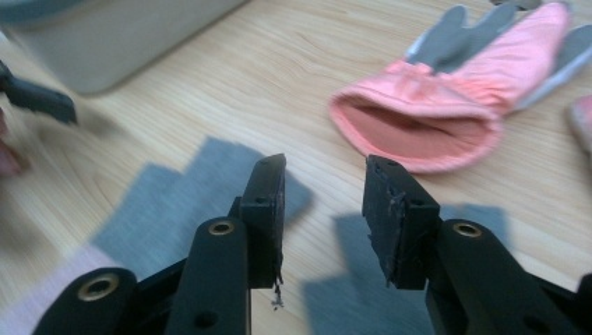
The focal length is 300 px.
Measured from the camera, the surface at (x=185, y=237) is 175 millimetres away.
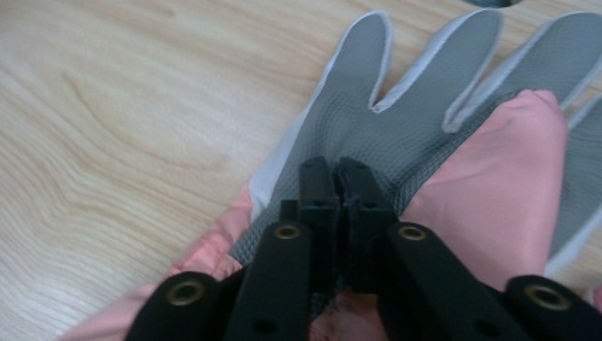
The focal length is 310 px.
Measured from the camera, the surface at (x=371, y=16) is 153 millimetres away.
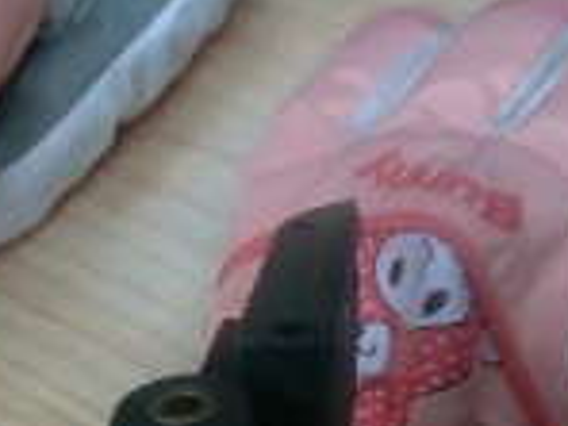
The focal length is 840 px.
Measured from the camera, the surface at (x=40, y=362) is 187 millimetres away.
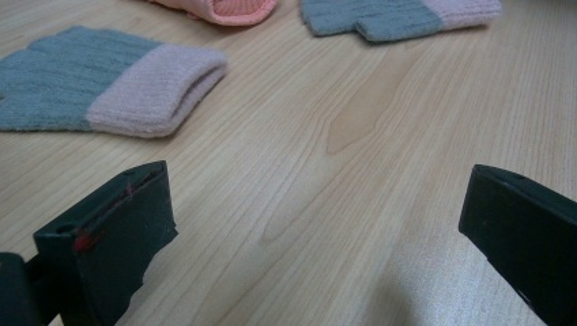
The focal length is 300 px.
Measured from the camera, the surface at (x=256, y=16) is 247 millimetres away.
